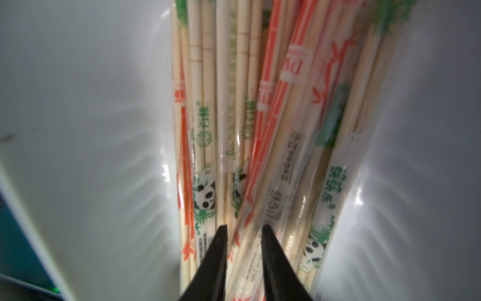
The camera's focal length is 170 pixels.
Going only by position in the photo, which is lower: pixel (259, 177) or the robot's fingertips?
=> The robot's fingertips are lower in the photo.
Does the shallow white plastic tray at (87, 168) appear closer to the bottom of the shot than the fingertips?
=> No.
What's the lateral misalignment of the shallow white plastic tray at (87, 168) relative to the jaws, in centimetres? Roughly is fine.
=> Something like 7 cm to the left.
